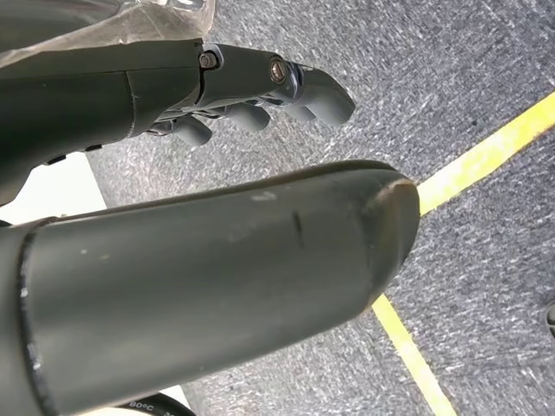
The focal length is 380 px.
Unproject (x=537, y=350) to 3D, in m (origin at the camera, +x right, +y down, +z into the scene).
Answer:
(0.335, 0.185, 0.516)

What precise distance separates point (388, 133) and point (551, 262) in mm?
262

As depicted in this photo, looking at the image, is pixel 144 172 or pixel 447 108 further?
pixel 144 172

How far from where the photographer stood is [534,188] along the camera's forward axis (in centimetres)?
48.2

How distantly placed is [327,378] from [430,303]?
0.878 feet

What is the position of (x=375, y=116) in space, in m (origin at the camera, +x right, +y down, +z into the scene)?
(0.150, -0.141, 0.590)

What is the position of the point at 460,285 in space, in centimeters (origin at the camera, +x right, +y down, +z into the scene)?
(25.9, 11.0, 55.7)

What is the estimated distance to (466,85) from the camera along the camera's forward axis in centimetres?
50.9

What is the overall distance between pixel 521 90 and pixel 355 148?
225 millimetres

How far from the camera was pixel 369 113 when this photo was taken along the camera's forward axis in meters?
0.594

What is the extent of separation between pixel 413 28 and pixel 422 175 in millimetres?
206

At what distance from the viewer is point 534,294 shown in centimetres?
50.4

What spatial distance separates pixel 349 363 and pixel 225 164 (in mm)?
462

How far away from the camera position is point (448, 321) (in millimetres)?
577

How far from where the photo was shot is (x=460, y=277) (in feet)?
1.819

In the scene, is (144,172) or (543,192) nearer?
(543,192)

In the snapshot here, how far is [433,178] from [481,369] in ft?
0.926

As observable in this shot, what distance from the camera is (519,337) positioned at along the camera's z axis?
0.524 m

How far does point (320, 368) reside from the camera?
737mm

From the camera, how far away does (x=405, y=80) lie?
1.815 feet
